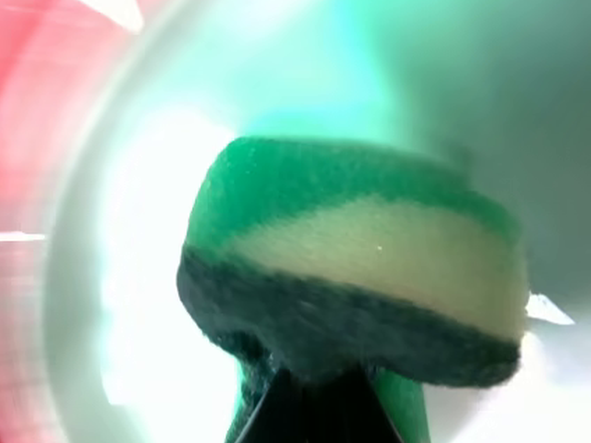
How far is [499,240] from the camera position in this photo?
0.089 m

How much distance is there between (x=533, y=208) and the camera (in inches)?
3.40

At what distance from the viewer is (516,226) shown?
3.47 inches

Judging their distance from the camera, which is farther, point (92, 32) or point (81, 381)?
point (81, 381)

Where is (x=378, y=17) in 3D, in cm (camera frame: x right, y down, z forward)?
(1.3, -3.3, 7.2)

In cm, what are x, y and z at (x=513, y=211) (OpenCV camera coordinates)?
(4.3, -0.2, 8.7)

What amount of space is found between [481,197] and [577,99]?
2.4cm

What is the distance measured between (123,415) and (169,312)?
0.096 ft

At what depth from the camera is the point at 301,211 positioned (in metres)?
0.084

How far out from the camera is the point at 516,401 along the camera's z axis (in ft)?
0.350

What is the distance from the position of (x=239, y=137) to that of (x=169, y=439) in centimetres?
7.4

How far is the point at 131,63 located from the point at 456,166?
6.0 centimetres

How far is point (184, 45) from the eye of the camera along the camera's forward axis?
0.247 ft

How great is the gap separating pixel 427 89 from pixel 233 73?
1.31 inches

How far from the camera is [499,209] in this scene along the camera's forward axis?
87mm

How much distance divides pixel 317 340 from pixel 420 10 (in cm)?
6.1

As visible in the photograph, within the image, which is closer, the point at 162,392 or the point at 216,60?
the point at 216,60

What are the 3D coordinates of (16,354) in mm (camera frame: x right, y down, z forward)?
(-58, 28, 98)

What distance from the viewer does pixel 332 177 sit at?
83 millimetres

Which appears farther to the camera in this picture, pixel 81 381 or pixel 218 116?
pixel 81 381

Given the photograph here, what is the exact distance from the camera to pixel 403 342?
0.089 meters
